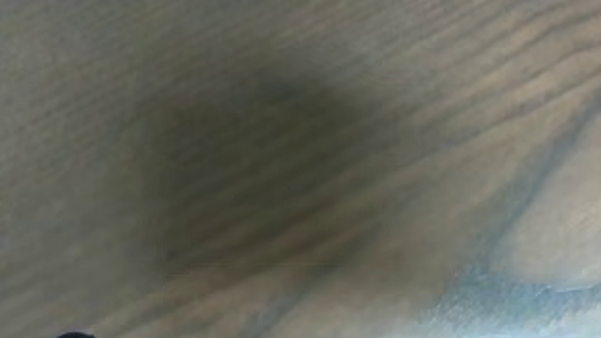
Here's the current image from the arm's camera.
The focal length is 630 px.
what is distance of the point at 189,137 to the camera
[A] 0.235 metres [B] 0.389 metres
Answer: A
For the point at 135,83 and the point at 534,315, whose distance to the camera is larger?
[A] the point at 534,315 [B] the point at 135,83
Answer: B
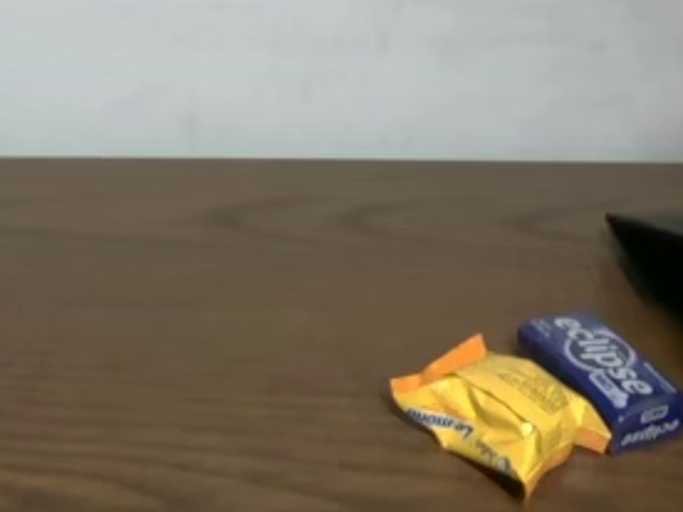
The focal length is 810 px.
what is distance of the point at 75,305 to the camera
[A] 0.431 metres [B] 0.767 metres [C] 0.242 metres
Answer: A
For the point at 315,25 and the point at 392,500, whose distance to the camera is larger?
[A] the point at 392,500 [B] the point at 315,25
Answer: B
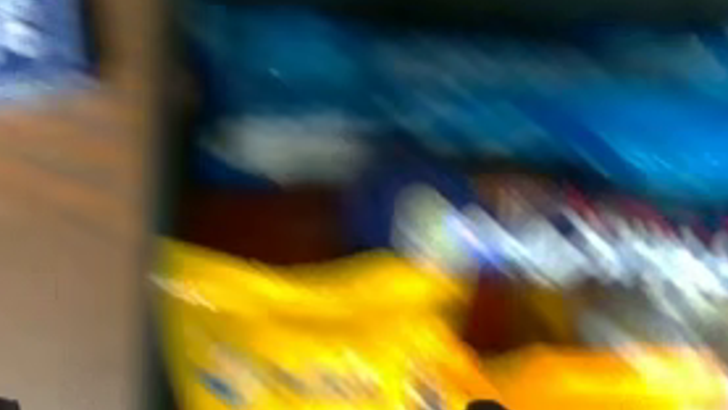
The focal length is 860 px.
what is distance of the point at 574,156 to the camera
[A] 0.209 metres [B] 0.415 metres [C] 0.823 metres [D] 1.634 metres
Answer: A
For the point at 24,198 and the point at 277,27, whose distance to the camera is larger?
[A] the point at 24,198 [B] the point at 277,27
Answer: A
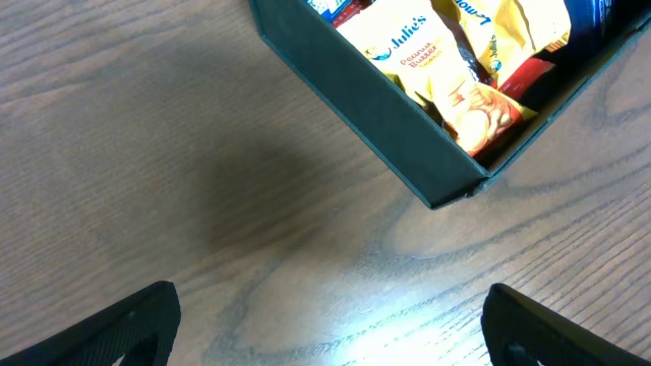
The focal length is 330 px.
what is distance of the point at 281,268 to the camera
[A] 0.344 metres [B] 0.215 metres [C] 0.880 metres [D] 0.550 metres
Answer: B
